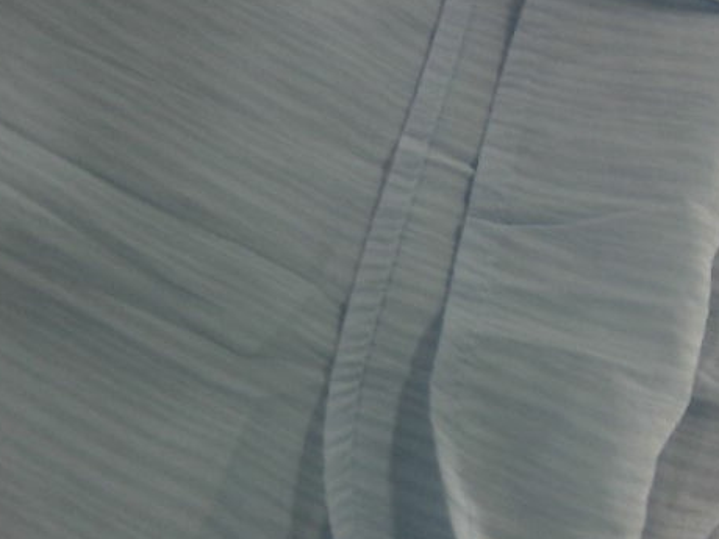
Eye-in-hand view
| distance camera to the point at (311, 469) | 0.178 m |
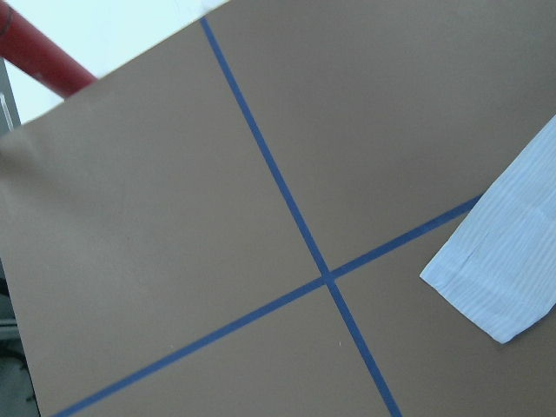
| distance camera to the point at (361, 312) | 0.440 m |
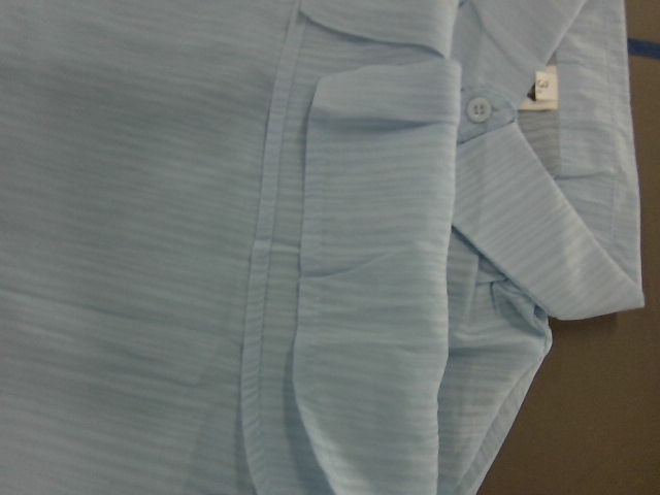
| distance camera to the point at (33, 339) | 0.208 m |
